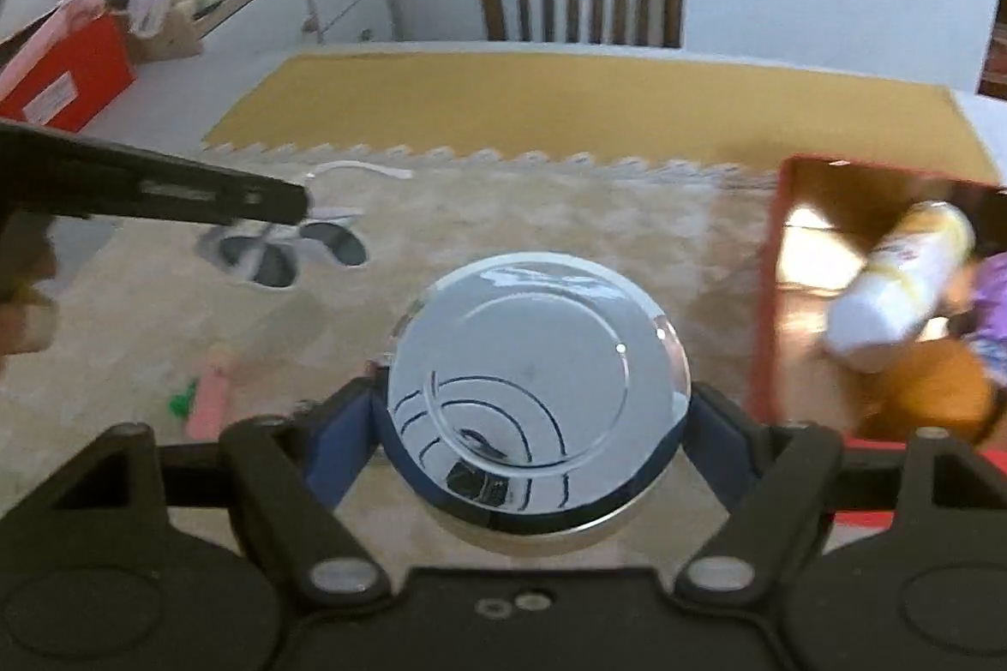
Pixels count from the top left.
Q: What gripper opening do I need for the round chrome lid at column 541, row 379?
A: about 0.057 m
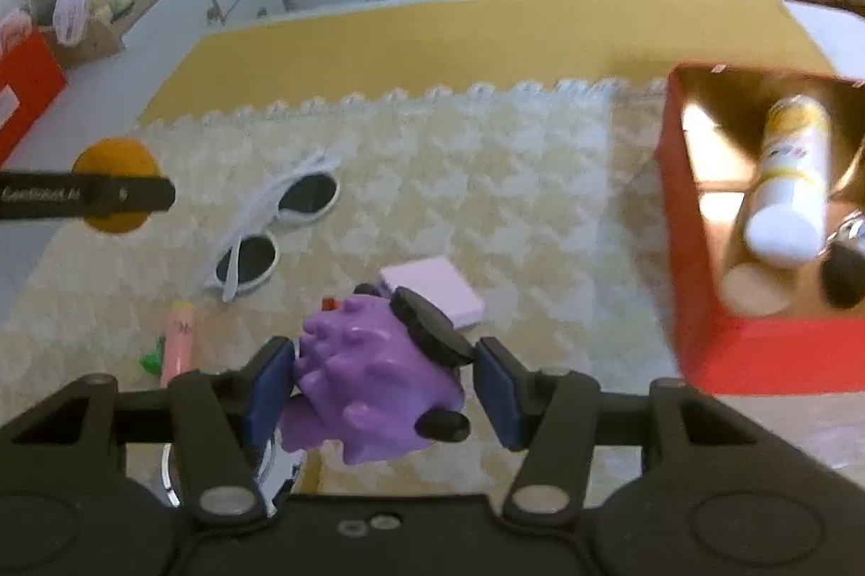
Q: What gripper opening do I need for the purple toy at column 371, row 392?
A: about 0.046 m
